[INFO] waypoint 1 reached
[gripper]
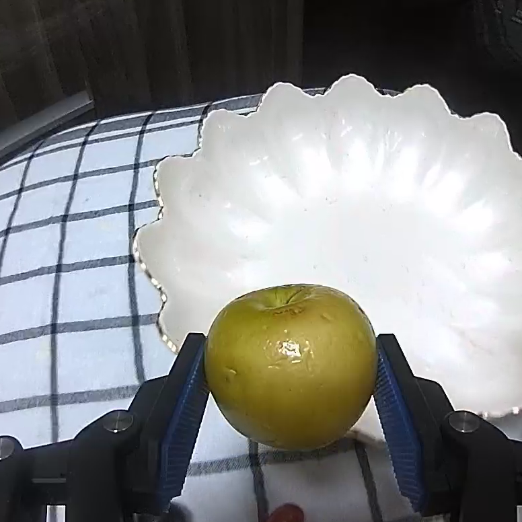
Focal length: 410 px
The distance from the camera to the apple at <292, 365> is 9 cm.
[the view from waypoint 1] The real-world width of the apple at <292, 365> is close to 4 cm.
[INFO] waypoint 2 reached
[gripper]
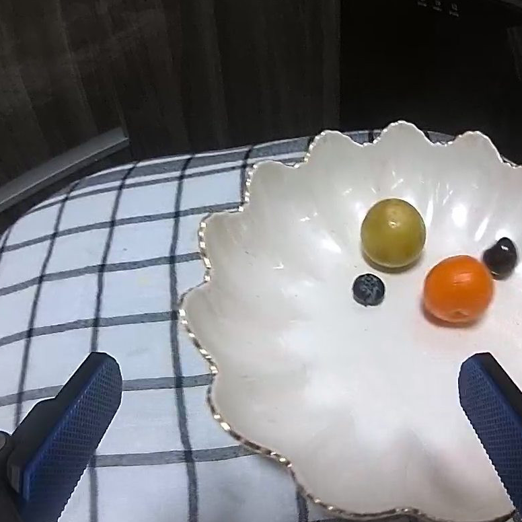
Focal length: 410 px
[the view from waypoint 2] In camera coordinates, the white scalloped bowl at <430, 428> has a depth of 21 cm.
